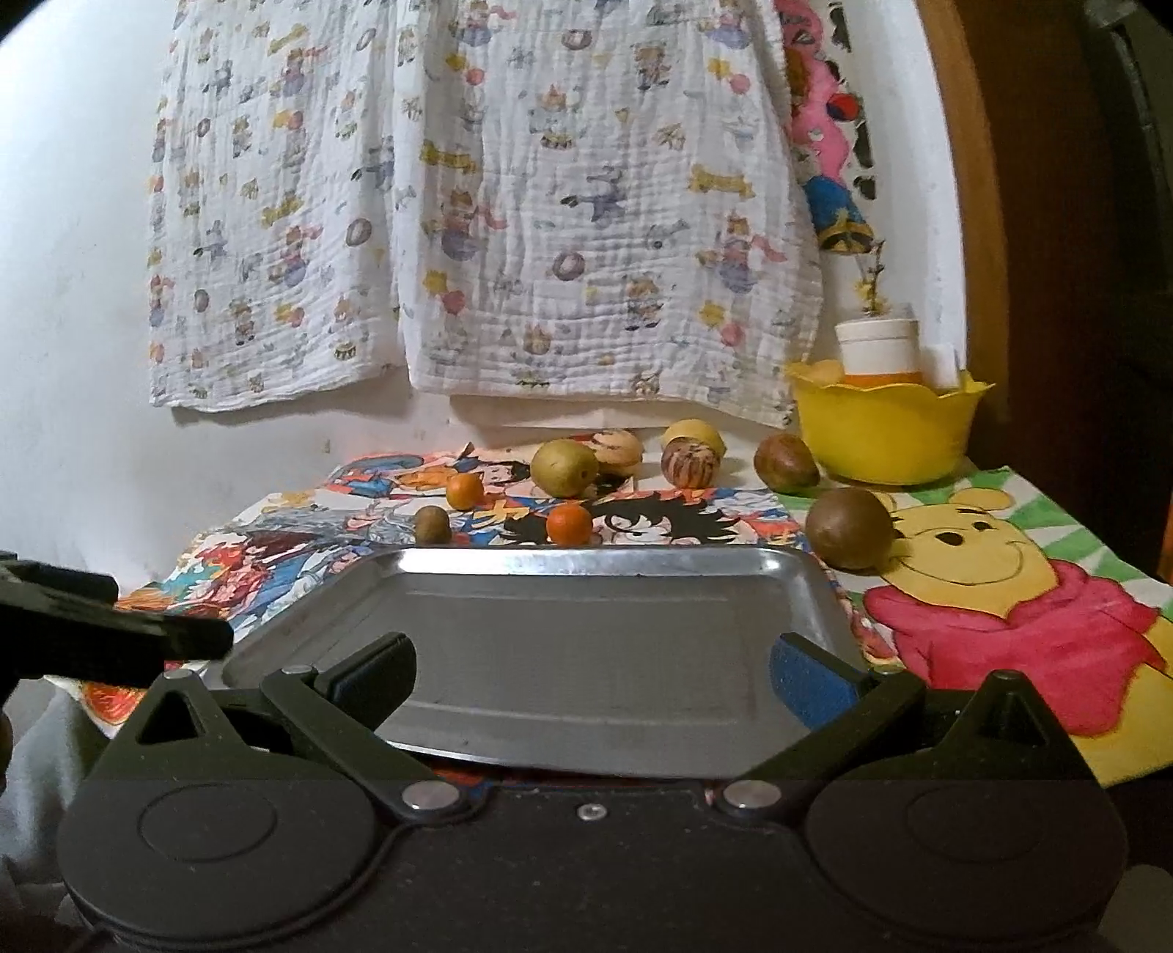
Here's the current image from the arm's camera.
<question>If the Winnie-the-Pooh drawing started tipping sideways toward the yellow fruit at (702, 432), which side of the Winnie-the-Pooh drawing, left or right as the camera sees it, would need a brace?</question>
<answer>left</answer>
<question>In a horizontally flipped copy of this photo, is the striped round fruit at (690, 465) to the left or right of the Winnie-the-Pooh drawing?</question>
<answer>right</answer>
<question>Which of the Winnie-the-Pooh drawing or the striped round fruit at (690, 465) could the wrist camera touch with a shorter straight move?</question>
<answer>the Winnie-the-Pooh drawing</answer>
